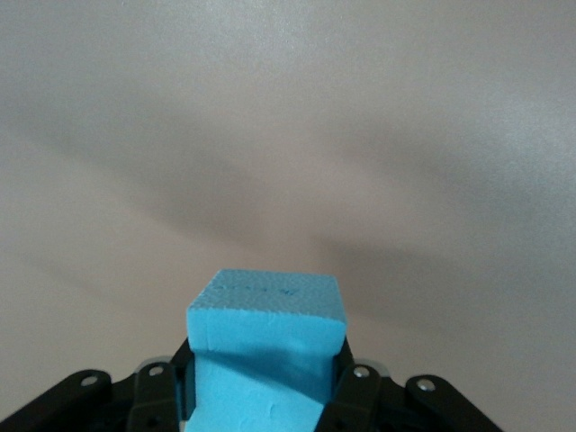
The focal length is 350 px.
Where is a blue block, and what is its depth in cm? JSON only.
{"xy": [266, 330], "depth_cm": 12.5}
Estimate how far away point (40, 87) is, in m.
0.282
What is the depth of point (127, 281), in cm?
34.3
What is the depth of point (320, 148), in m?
0.265
